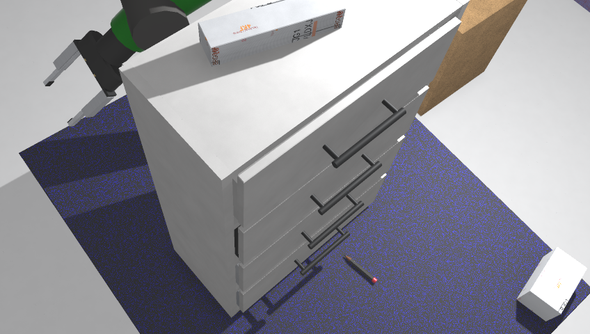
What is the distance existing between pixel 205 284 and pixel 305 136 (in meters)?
0.62

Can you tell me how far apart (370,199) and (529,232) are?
15.78 inches

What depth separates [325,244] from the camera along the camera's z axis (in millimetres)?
1278

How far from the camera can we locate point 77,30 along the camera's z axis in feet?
8.76

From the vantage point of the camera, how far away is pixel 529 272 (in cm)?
128.7

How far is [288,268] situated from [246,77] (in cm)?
58.2

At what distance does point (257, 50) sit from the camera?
2.315ft

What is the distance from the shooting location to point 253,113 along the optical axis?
0.67 m

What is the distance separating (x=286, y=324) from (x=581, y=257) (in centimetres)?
166.2

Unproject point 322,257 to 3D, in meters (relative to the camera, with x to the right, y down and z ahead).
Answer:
(0.057, 0.188, 1.168)

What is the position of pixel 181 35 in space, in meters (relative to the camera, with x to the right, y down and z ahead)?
(-0.146, -0.168, 0.715)

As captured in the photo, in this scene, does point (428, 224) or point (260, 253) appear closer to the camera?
point (260, 253)

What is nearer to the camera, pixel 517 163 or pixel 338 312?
pixel 338 312

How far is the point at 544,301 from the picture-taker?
46.68 inches

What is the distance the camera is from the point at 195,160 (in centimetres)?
65.9

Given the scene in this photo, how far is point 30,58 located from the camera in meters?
2.57

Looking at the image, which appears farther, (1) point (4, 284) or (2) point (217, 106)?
(1) point (4, 284)
